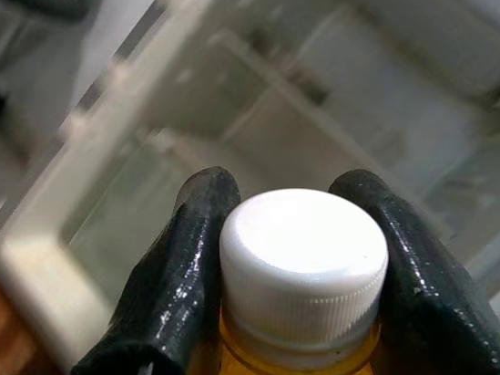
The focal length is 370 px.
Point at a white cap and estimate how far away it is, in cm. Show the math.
Pixel: (304, 257)
Edge pixels: (304, 189), (304, 369)
Apparent size = 369 - 189 = 180 px
Actual size ≈ 3.1 cm
Distance = focal length × actual size / apparent size = 370 × 3.1 / 180 = 6.4 cm
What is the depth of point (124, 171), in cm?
52.6
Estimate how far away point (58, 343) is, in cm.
46.2
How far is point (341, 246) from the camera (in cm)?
6.1
